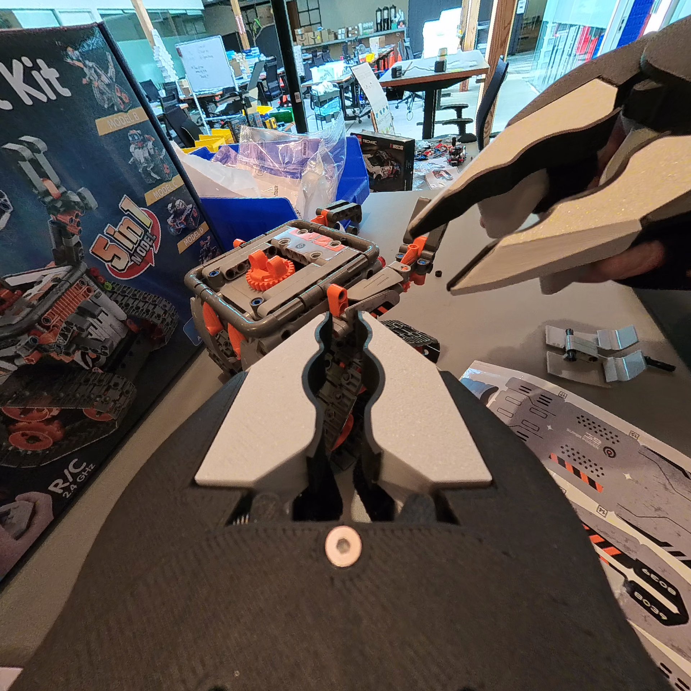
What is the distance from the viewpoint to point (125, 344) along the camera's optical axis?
0.741 feet

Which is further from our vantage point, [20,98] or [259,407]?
[20,98]

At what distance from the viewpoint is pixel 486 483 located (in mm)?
63

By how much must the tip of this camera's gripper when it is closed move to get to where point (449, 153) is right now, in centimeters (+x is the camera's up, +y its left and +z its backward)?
(121.7, -67.0, -171.3)

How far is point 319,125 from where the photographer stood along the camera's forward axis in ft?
14.660

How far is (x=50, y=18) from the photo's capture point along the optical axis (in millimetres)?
4608

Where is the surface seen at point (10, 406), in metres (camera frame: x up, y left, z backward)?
(-0.036, 0.197, -0.171)

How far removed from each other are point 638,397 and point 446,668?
0.850 feet

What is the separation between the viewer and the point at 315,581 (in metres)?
0.045

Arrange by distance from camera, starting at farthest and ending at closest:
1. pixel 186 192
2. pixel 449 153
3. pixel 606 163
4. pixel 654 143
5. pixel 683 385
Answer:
pixel 449 153 → pixel 186 192 → pixel 683 385 → pixel 606 163 → pixel 654 143

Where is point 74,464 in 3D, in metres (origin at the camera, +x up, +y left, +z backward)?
(-0.084, 0.190, -0.204)

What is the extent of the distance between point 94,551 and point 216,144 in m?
2.833

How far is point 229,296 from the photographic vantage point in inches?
6.40

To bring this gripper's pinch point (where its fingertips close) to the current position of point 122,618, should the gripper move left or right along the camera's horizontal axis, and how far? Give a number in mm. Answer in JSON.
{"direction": "left", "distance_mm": 32}

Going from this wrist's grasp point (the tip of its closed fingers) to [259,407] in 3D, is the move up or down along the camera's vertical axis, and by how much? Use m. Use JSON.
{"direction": "down", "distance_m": 0.033}

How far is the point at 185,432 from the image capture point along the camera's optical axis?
0.243ft

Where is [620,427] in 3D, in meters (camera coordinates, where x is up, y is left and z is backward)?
(-0.051, -0.171, -0.180)

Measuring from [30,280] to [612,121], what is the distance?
0.309 meters

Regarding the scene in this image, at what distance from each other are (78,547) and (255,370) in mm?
210

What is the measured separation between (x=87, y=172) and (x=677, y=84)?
313mm

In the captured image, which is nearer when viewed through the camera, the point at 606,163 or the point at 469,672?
the point at 469,672

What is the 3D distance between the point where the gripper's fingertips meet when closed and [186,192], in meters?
0.222

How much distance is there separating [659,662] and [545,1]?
814.9cm

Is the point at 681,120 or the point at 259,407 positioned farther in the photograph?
the point at 681,120

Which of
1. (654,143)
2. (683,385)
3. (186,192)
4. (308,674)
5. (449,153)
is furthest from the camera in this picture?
(449,153)

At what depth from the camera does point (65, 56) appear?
0.588ft

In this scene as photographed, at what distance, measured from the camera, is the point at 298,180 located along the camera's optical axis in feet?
1.392
